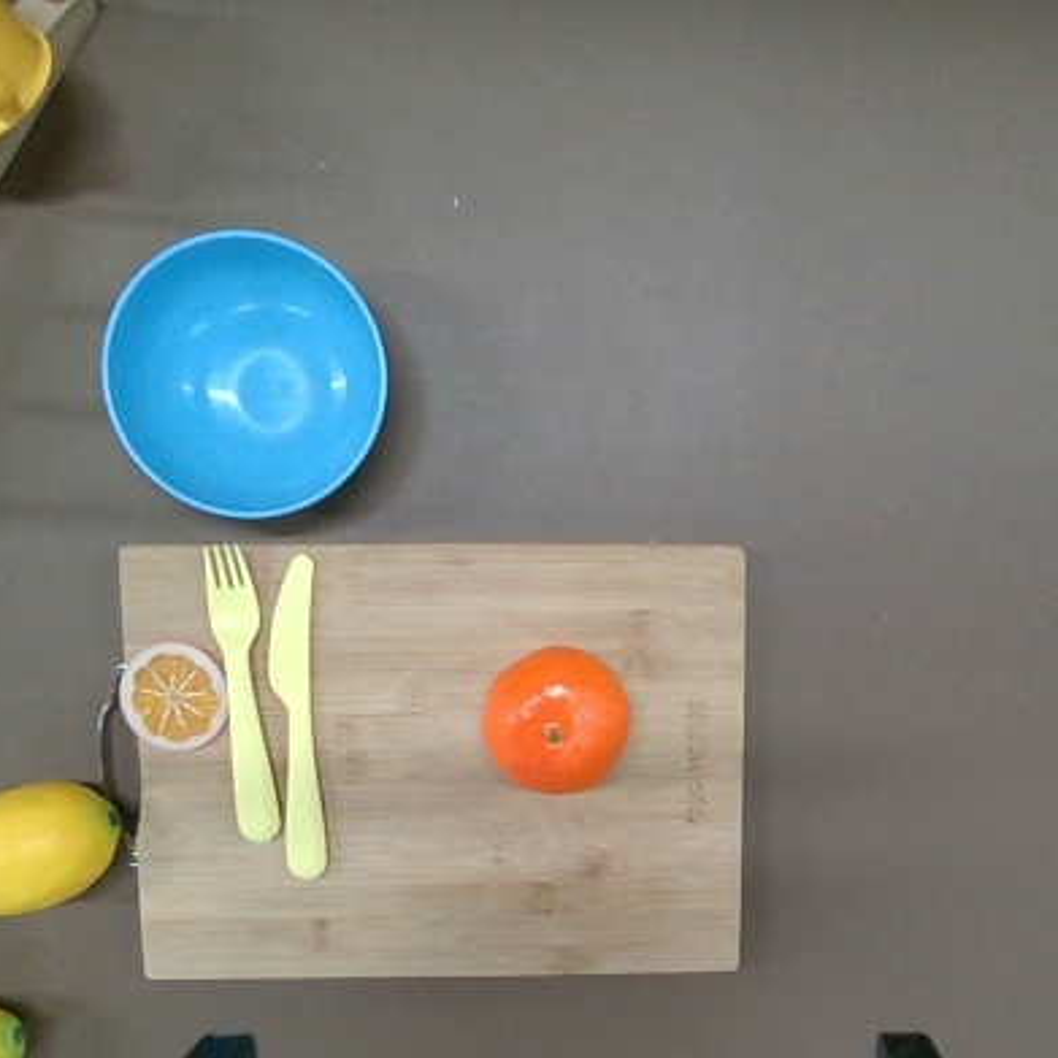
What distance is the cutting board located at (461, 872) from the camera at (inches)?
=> 22.7 inches.
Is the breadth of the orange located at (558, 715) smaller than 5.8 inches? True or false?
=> True.
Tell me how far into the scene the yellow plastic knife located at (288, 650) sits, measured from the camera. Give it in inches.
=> 21.7 inches.
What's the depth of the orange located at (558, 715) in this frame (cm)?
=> 51.1 centimetres.
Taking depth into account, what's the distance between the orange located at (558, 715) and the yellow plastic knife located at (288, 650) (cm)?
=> 15.5 centimetres.
